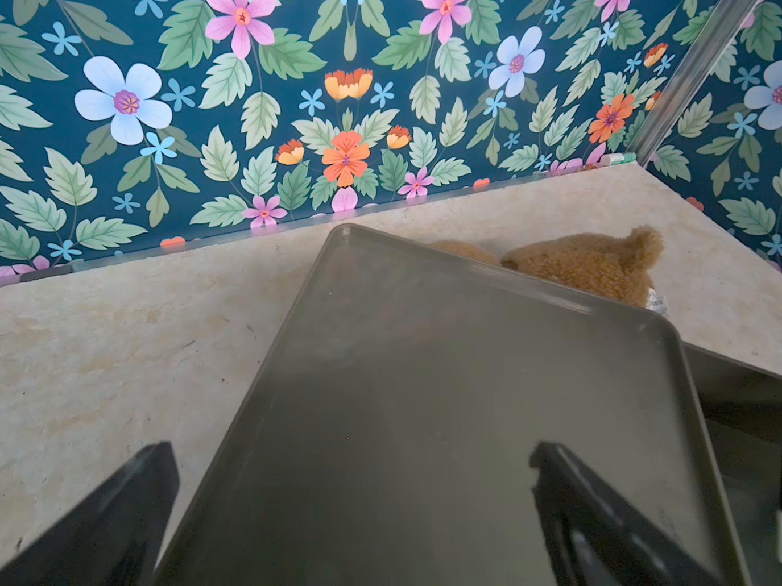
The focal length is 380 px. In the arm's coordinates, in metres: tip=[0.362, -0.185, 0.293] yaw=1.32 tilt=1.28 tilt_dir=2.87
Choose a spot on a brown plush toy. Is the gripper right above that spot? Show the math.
Brown plush toy: at (594, 264)
Spot straight below the gripper: below the image
Gap right in the image ~ 0.228 m
Gap up in the image ~ 0.211 m
Image right, in the arm's axes = (cos(yaw), sin(yaw)) = (cos(1.32), sin(1.32)) = (0.248, 0.969)
Image up, in the arm's axes = (-sin(yaw), cos(yaw)) = (-0.969, 0.248)
Move = gap right * image right + gap up * image up = 0.228 * (0.248, 0.969) + 0.211 * (-0.969, 0.248) = (-0.148, 0.273) m
New position = tip + move = (0.362, -0.185) + (-0.148, 0.273) = (0.214, 0.088) m
Distance to move = sqrt((-0.148)**2 + 0.273**2) = 0.311 m
Lined up (within 0.02 m)? 0.311 >= 0.02, so no
